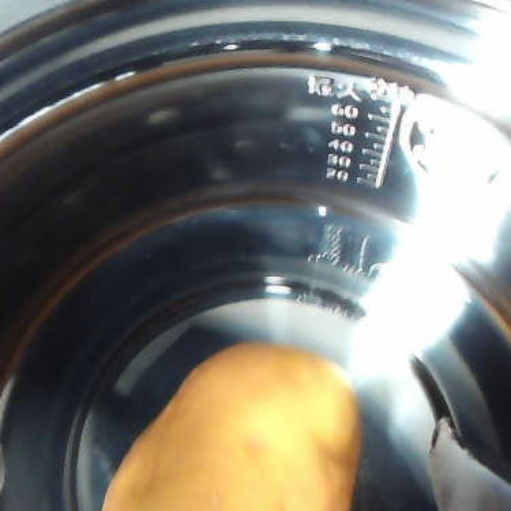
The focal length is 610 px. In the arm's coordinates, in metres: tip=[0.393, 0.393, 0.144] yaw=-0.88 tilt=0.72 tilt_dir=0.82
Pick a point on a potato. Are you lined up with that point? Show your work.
Potato: at (235, 477)
Where the gripper would land if it went straight down: (223, 452)
Error right in the image ~ 0.003 m
Error up in the image ~ -0.006 m
Image right, in the arm's axes = (cos(yaw), sin(yaw)) = (cos(-0.88), sin(-0.88)) = (0.637, -0.771)
Image up, in the arm's axes = (-sin(yaw), cos(yaw)) = (0.771, 0.637)
Move = error right * image right + error up * image up = 0.003 * (0.637, -0.771) + (-0.006) * (0.771, 0.637) = (-0.003, -0.006) m
Goal = tip + move = (0.393, 0.393) + (-0.003, -0.006) = (0.390, 0.387) m
Distance to move = sqrt((-0.003)**2 + (-0.006)**2) = 0.007 m
Lined up (within 0.02 m)? 0.007 < 0.02, so yes
